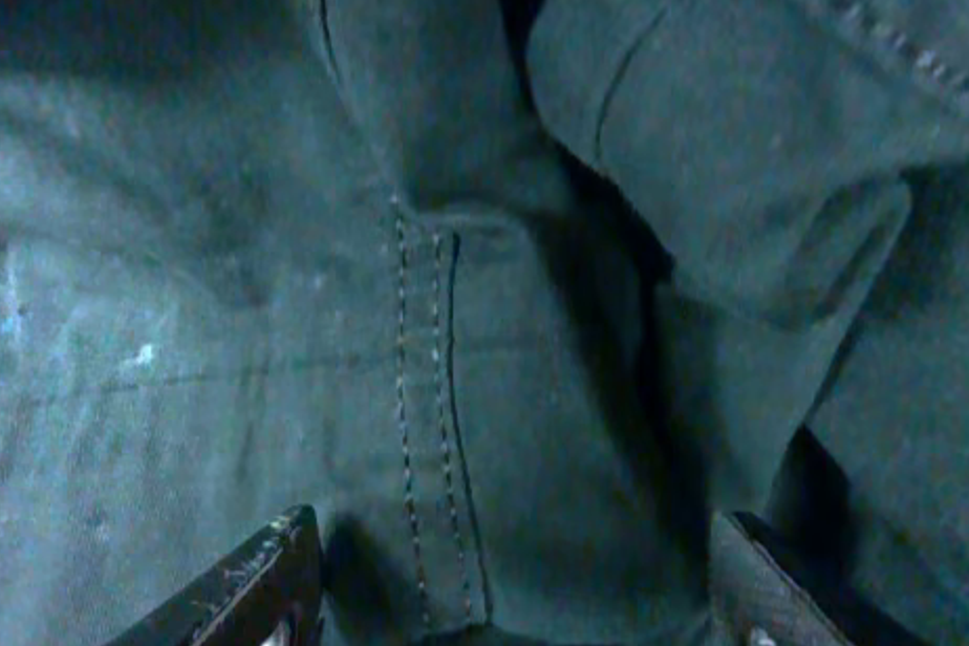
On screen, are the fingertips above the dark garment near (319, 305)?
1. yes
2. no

2. no

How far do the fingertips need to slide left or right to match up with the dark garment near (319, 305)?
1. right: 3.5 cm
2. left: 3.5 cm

2. left: 3.5 cm

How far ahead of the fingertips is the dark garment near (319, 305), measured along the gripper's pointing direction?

3.1 cm

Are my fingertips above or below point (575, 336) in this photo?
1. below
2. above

1. below

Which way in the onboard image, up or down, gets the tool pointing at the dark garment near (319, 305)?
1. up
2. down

1. up

